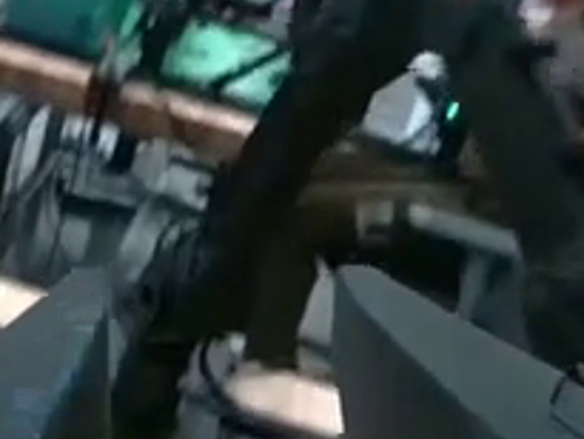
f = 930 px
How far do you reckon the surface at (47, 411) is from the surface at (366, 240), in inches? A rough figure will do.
77

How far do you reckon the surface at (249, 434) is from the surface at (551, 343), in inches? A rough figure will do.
14

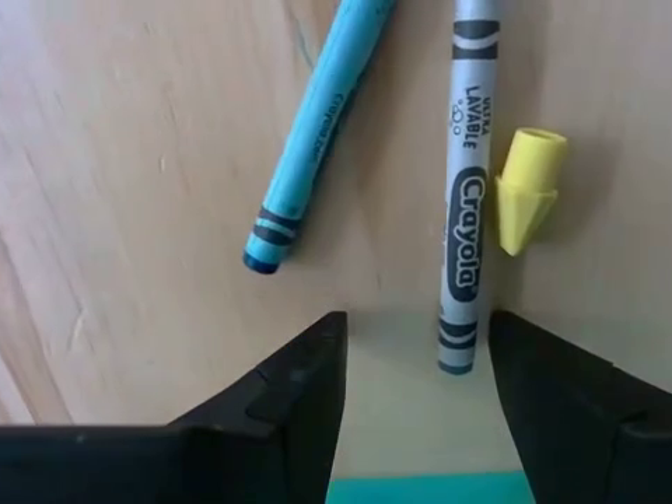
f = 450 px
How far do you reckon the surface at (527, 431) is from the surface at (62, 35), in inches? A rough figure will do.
5

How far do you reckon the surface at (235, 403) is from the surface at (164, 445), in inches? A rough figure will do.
1

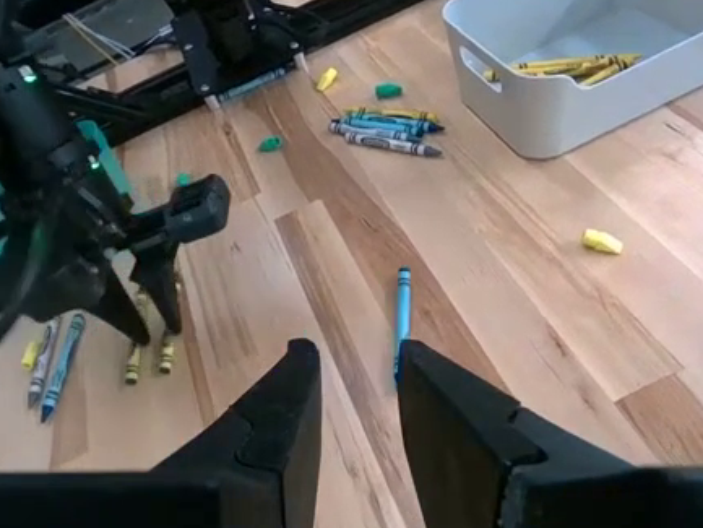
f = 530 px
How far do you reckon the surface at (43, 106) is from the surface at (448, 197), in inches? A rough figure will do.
11

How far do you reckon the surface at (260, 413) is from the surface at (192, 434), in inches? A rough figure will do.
12

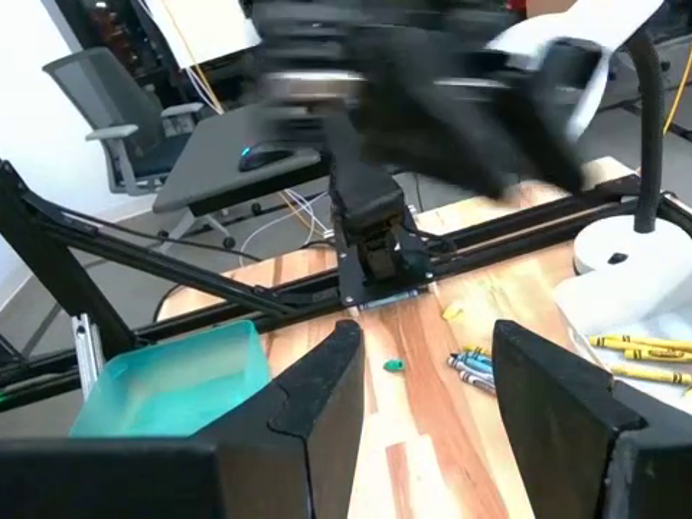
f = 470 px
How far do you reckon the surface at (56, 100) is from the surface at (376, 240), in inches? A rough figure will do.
126

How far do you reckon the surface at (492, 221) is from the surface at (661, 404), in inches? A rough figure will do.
24

